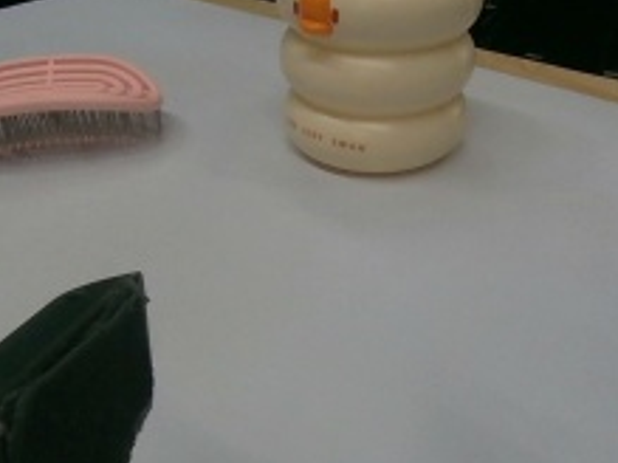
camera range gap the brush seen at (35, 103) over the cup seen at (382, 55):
4.9 cm
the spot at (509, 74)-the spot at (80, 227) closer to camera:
The spot at (80, 227)
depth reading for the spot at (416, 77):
29.4 cm
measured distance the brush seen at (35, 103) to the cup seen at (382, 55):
18.5 cm
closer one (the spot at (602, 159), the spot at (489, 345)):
The spot at (489, 345)
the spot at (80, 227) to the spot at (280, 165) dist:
10.8 cm
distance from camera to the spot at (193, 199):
31.3 cm
